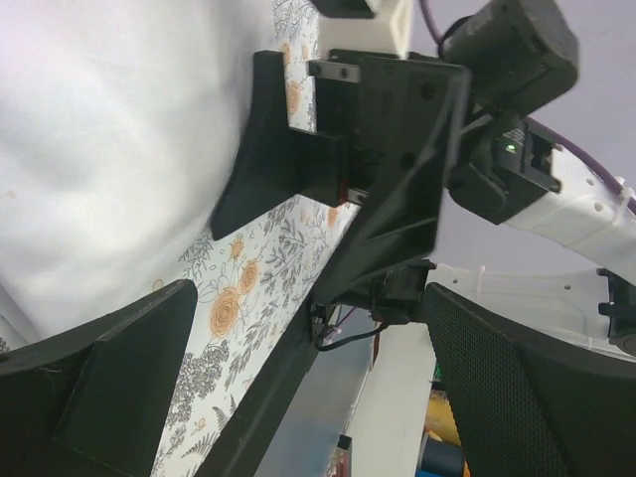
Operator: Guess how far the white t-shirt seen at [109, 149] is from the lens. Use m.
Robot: about 0.170 m
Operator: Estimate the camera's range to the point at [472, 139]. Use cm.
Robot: about 26.9 cm
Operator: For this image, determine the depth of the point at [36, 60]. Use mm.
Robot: about 138 mm
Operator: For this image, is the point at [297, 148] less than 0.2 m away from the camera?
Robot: no
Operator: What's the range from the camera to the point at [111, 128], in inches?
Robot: about 6.7 in
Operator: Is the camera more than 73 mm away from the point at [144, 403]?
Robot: yes
